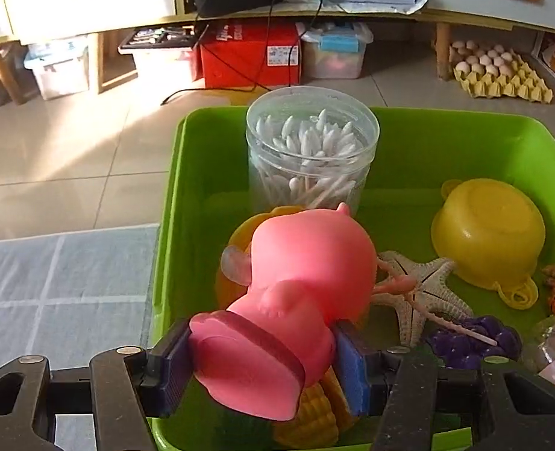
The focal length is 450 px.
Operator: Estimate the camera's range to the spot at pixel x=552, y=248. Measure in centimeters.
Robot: 26.5cm
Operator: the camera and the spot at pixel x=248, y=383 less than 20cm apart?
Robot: yes
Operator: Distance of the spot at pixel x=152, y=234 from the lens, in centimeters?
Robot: 28.0cm
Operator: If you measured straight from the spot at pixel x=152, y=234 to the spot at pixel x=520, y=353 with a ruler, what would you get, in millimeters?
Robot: 225mm
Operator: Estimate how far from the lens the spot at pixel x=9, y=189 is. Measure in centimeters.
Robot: 80.6cm
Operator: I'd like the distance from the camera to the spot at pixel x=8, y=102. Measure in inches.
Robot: 39.7in
